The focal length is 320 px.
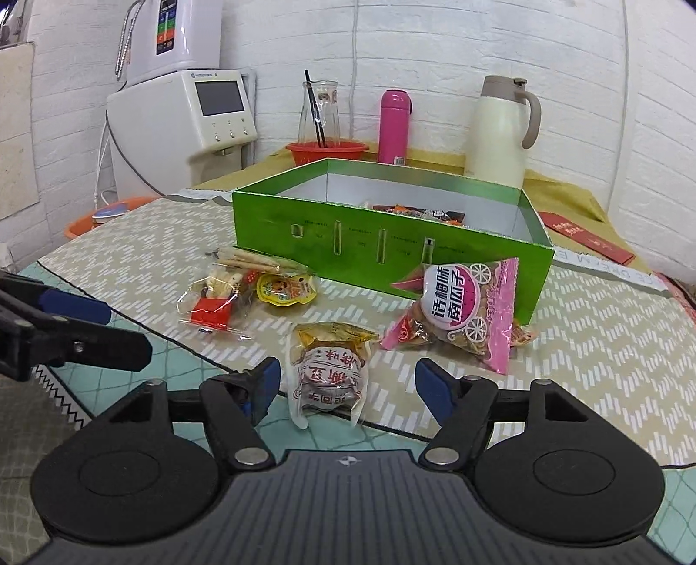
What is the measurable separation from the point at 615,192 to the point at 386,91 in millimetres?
591

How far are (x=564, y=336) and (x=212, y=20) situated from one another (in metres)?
0.990

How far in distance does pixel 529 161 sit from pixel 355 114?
1.428 feet

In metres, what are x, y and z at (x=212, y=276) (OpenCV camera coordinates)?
(-0.100, -0.005, 0.226)

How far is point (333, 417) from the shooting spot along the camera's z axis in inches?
6.42

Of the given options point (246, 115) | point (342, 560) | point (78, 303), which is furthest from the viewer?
point (246, 115)

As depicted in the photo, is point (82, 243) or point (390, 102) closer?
point (82, 243)

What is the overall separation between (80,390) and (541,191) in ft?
2.709

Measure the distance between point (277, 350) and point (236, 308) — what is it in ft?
0.144

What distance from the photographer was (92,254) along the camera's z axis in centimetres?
32.1

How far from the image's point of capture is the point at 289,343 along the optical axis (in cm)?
21.1

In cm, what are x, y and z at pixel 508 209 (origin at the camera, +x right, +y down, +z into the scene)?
(20.9, -9.7, 38.2)

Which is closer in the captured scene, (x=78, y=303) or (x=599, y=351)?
(x=78, y=303)

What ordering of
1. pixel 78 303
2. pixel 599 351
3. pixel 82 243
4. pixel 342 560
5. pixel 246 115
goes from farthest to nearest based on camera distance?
pixel 246 115
pixel 82 243
pixel 599 351
pixel 78 303
pixel 342 560

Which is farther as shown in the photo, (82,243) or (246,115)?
(246,115)

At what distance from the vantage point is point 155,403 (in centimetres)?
6.8

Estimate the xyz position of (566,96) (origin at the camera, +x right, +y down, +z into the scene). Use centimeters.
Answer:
(49.2, -42.1, 51.8)

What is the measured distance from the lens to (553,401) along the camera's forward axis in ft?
0.245

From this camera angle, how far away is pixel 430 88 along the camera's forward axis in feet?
2.092

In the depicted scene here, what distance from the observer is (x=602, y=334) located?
0.729ft

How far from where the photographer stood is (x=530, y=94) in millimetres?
458

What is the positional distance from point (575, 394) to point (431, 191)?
1.038 ft

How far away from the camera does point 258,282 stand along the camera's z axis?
9.38 inches
